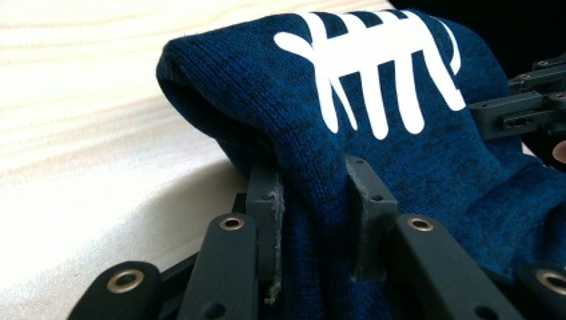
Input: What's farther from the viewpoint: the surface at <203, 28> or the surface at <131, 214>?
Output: It would be the surface at <203, 28>.
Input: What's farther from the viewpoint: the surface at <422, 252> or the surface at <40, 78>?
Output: It would be the surface at <40, 78>.
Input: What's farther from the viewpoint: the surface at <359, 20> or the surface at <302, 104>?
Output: It would be the surface at <359, 20>.
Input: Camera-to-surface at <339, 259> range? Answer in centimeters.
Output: The depth is 8.5 cm.
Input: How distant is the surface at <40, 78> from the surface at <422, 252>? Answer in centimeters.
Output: Looks like 17.6 cm.
